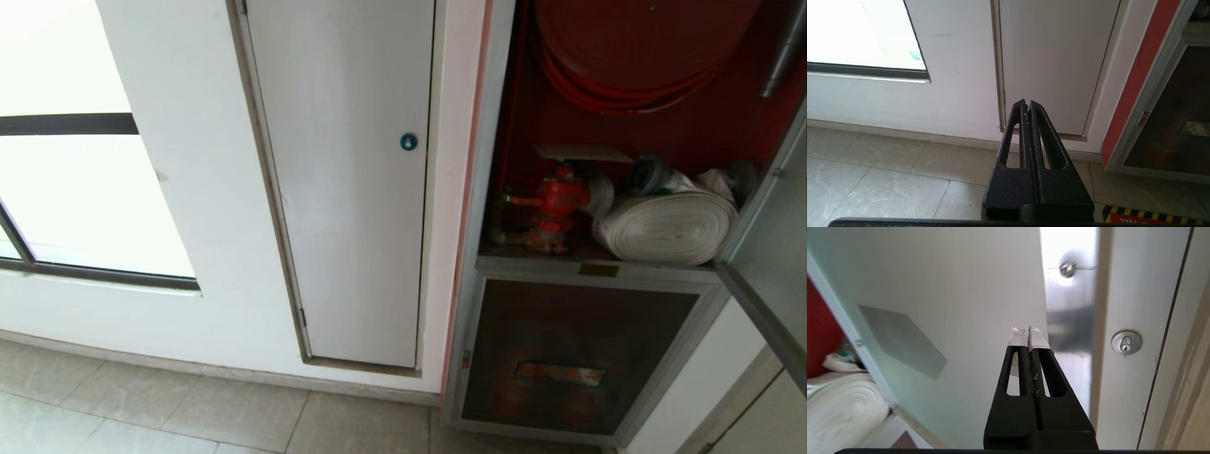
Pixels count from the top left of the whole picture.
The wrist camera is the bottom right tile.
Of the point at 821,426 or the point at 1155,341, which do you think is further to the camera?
the point at 821,426

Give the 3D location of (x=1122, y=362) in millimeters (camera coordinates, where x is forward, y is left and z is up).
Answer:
(362, -206, -40)

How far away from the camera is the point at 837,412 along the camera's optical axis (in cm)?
53.3

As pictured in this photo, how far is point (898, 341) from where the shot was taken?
1.526 ft

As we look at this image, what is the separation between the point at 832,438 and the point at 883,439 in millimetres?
124

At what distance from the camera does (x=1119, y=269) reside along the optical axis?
292 mm

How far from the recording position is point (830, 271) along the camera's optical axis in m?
0.434

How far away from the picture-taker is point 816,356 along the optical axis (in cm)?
57.4

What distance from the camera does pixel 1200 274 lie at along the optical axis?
0.851 ft

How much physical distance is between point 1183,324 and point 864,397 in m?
0.750

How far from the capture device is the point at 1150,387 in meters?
0.369

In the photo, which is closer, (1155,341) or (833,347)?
(1155,341)

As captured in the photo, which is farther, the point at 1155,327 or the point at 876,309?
the point at 876,309

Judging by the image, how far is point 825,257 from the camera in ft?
1.378

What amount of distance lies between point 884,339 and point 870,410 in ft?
0.874

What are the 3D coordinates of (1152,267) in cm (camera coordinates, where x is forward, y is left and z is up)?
(27.6, -19.9, 9.8)

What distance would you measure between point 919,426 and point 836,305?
16.41 inches
